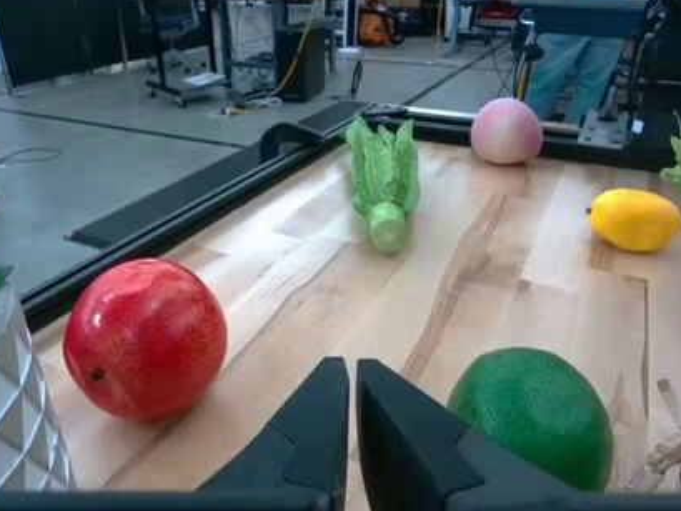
**Would the gripper still be short of the red apple near (149, 328) after advancing 300 mm in the direction it points?**
No

**how far sideways is the red apple near (149, 328) from the tool tip
(Unit: millimeters) Leave out the unit. Use signs: + is right.**
-83

